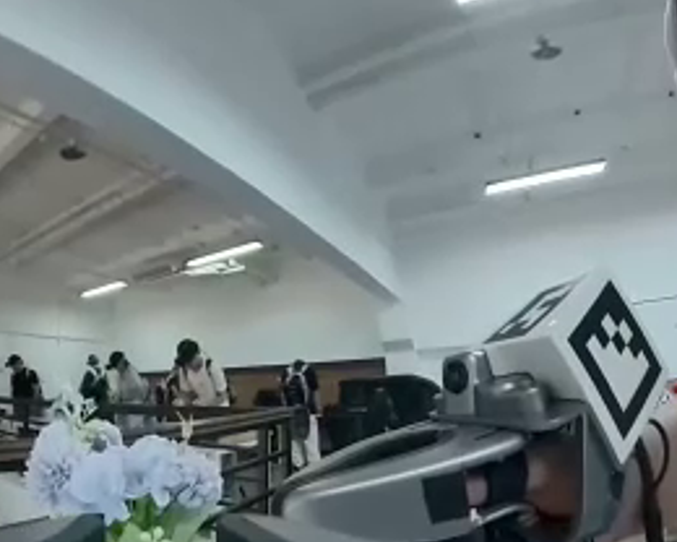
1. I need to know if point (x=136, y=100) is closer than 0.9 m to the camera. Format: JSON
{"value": false}
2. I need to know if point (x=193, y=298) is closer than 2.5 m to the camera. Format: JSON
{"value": false}
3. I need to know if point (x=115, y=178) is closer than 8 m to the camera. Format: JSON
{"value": true}
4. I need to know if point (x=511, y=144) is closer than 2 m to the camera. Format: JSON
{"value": false}
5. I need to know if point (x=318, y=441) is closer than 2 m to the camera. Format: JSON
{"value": false}
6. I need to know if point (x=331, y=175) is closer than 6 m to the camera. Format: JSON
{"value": true}
